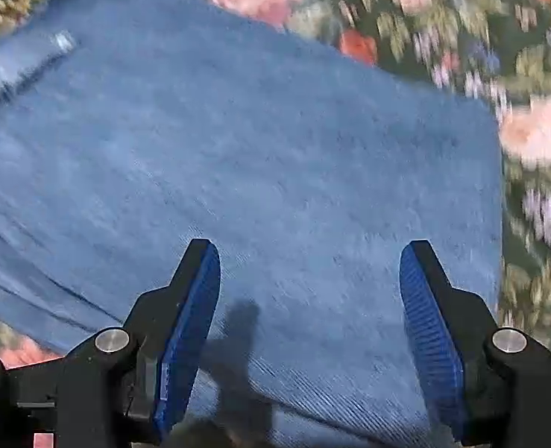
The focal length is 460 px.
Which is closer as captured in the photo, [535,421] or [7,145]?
[535,421]

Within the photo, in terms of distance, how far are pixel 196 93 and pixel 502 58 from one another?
0.704 ft

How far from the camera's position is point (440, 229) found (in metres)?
0.179

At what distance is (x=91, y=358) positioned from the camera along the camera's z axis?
7.6 cm

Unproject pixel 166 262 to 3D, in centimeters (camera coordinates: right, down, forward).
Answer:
(-4.1, 1.5, 17.0)

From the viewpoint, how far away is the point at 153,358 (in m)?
0.079

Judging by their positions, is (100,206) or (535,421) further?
(100,206)

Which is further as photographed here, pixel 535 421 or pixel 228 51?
pixel 228 51

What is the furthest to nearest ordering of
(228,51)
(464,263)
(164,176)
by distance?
(228,51), (164,176), (464,263)

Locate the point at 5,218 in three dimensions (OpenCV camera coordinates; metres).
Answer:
(-0.114, 0.002, 0.171)

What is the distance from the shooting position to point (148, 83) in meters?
0.226

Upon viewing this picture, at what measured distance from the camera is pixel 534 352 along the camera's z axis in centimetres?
7.2

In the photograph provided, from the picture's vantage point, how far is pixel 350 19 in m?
0.269

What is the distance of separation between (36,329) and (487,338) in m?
0.154

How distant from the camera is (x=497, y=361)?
0.238 ft

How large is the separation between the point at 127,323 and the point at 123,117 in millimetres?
148

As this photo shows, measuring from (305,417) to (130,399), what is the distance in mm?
78

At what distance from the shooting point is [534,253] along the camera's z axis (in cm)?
22.1

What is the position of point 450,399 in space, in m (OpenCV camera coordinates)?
(0.030, 0.033, 0.074)

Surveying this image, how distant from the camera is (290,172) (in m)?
0.194

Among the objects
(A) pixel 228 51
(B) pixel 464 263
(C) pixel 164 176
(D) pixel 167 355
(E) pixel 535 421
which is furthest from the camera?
(A) pixel 228 51

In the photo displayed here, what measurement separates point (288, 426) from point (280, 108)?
0.462 feet
